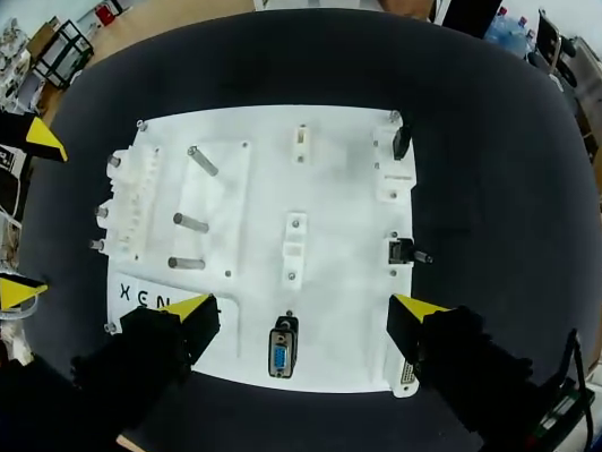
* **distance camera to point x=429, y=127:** 200 millimeters.
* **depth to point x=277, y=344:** 132 millimeters.
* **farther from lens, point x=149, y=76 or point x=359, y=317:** Point x=149, y=76.
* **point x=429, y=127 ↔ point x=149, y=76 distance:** 381 millimeters.
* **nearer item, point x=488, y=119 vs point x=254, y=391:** Point x=254, y=391.
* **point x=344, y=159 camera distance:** 196 millimeters.
